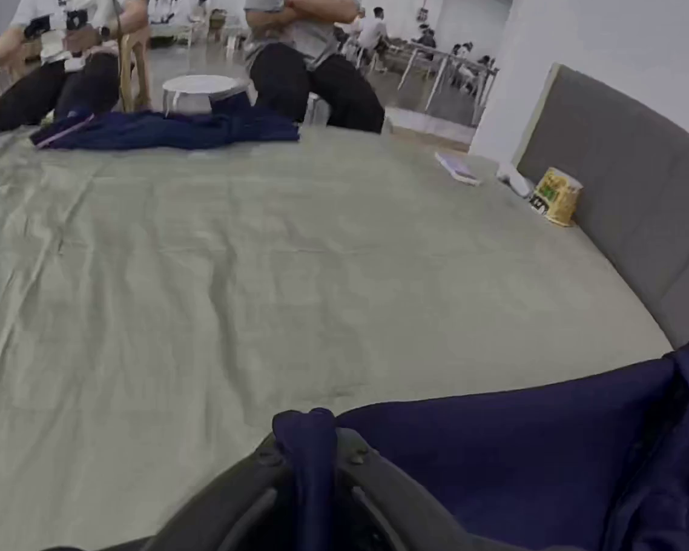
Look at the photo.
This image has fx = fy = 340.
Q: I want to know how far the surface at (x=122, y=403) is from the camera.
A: It's 8.9 in away.
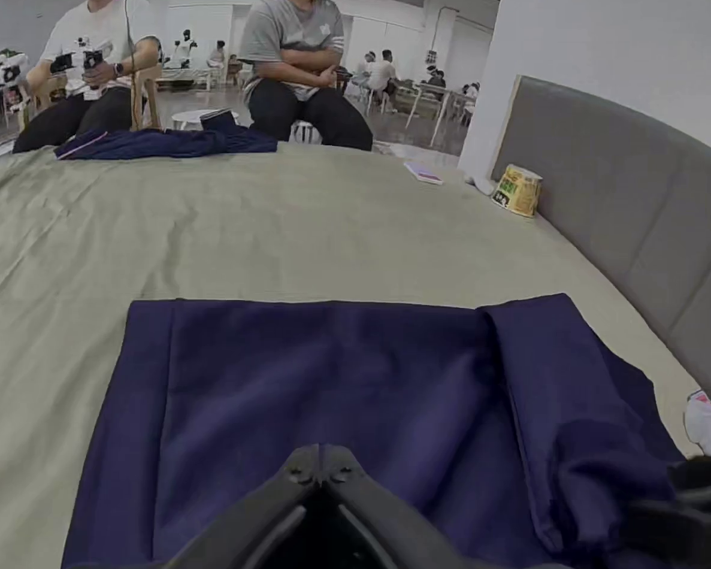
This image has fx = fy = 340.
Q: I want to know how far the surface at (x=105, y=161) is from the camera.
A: It's 24.7 in away.
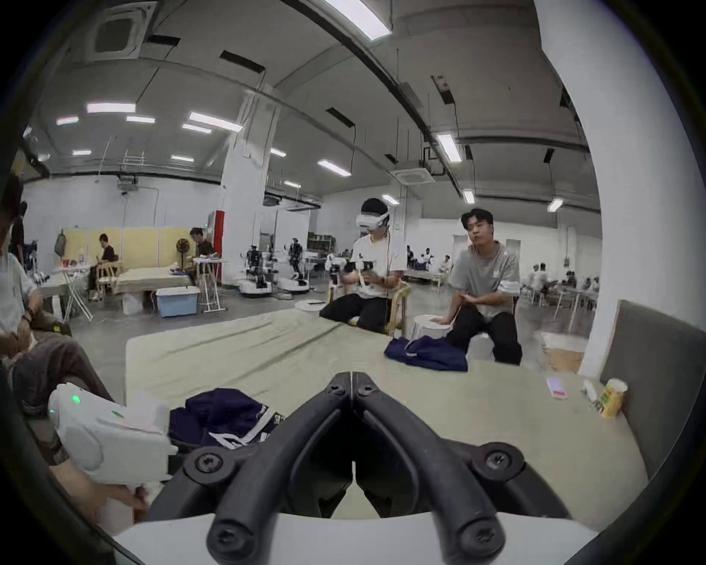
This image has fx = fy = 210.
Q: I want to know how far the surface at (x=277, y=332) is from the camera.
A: It's 39.6 in away.
